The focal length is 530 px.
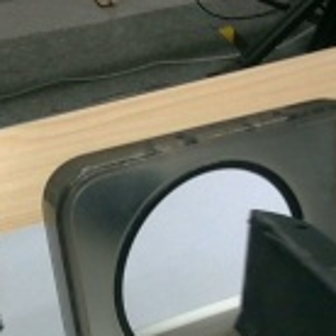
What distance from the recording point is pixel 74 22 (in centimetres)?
161.5

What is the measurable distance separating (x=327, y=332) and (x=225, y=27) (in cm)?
168.0

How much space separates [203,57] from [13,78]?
54.4 cm

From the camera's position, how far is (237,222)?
0.286 metres

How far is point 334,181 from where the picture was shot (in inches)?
5.26

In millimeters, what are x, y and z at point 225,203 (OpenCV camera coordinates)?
(30, 20, 295)

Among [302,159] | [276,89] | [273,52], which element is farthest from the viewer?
[273,52]

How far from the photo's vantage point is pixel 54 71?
4.727 feet

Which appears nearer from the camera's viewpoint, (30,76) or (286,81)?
(286,81)

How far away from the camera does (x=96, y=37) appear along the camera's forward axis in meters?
1.575

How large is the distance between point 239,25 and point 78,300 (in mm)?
1688

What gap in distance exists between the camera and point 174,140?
115 mm

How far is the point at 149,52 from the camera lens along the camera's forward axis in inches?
61.28

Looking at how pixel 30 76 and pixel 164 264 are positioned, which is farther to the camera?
pixel 30 76

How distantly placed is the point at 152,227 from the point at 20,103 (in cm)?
113.9

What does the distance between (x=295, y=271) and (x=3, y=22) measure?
1.632 meters

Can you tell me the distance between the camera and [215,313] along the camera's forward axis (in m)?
0.138

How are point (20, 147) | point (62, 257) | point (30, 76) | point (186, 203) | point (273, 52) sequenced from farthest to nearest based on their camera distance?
point (273, 52), point (30, 76), point (20, 147), point (186, 203), point (62, 257)

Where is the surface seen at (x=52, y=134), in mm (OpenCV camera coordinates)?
(-77, -22, 345)

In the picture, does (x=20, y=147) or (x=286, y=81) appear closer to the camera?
(x=20, y=147)

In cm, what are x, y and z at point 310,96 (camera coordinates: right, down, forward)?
(10.1, -5.1, 41.2)

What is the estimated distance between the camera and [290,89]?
1.363 ft

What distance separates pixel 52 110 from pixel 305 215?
1.262 m
